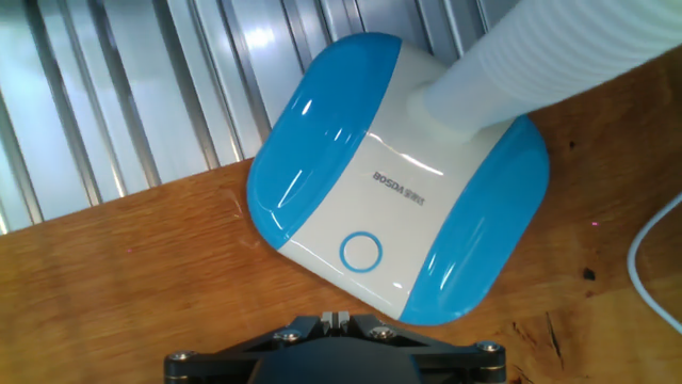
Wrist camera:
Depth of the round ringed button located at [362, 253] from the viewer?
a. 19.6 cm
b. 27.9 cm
b
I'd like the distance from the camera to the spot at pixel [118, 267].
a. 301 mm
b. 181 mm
a
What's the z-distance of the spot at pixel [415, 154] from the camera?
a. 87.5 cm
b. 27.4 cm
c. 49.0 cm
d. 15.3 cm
b
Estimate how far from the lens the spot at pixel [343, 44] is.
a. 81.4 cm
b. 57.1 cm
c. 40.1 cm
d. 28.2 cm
d
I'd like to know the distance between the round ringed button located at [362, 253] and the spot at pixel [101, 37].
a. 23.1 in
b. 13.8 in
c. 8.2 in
c
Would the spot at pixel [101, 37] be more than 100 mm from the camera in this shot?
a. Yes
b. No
a
